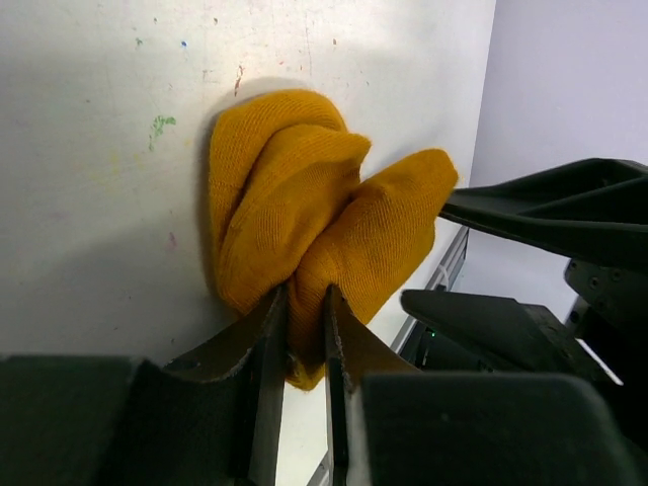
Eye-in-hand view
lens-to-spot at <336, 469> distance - 62 millimetres.
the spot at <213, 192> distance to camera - 111 millimetres.
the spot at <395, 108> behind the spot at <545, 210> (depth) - 90 millimetres.
